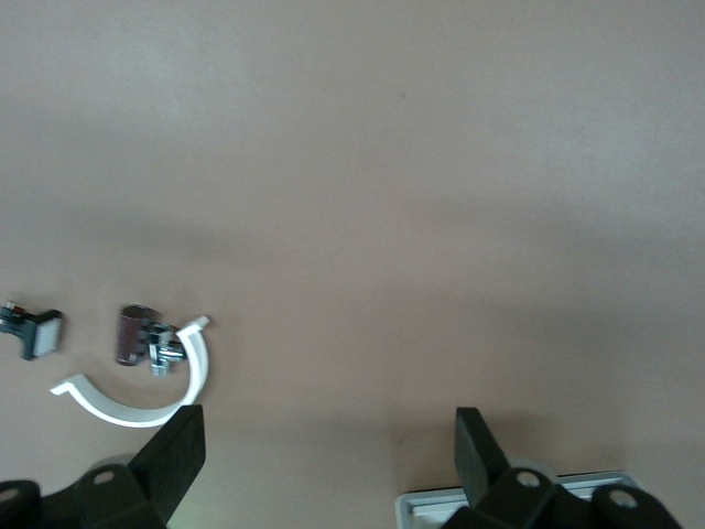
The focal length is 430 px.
Which is farther from the spot the photo was taken from, the surface at (541,157) or the surface at (60,399)? That's the surface at (60,399).
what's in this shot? A plain light surface with a white curved piece, a dark brown cylinder next to a shiny metal part, a small black and pale part at the left edge, and a grey-rimmed tray or box partly hidden by the black gripper fingers.
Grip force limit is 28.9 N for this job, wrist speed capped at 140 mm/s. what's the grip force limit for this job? 28.9 N
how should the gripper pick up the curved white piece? Pinch across its narrow band, gently
